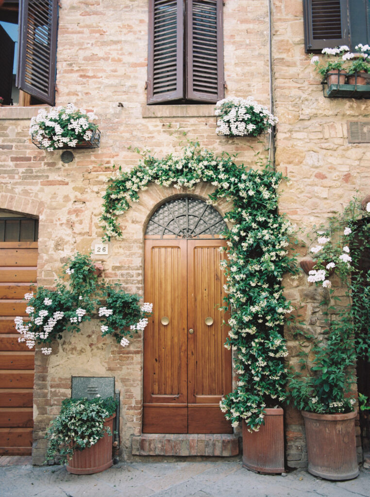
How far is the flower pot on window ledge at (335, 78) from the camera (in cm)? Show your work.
Endpoints: (326, 77), (346, 77)
Real size ≈ 23.0 cm
Size in pixels = 346 − 326 = 20 px
Focal length ≈ 360 px
Distance = focal length × real size ÷ size in pixels = 360 × 23.0 ÷ 20 = 414.0 cm
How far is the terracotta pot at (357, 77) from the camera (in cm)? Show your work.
Endpoints: (347, 78), (367, 78)
Real size ≈ 23.3 cm
Size in pixels = 367 − 347 = 20 px
Distance = focal length × real size ÷ size in pixels = 360 × 23.3 ÷ 20 = 419.4 cm
